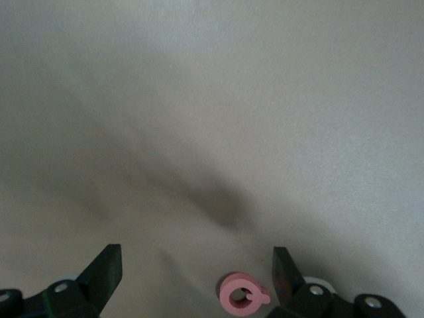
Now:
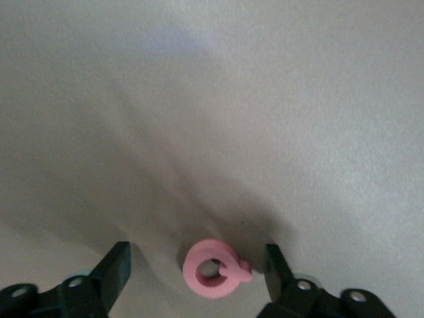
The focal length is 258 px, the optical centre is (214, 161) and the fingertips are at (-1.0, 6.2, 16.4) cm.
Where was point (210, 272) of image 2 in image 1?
[239, 297]
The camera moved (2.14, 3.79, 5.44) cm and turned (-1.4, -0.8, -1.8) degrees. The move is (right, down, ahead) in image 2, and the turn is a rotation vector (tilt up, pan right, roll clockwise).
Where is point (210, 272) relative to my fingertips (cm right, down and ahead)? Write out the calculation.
In image 1: (239, 297)
Lens distortion: small
Without the rotation = (239, 297) rotated by (1.4, 0.8, 1.8) degrees = (238, 290)
Parallax in x = 238 - 210 = 28 px
Pixels from centre = 238 - 214 = 24 px
Depth = (focal length × move right - pixels from centre × move ahead) / parallax = (258 × 2.14 - 24 × 5.44) / 28 = (552.12 - 130.56) / 28 = 421.56 / 28 = 15.1 cm
Right of the camera = (x - centre x) × depth / focal length = (210 - 214) × 15.1 / 258 = -0.2 cm
Down from the camera = (y - centre y) × depth / focal length = (272 - 161) × 15.1 / 258 = 6.5 cm
Offset = (right, down, depth) - fingertips = (-0.2, 6.5, 15.1) - (-1.0, 6.2, 16.4) = (0.8, 0.3, -1.3) cm
Is that point where the fingertips would close? yes
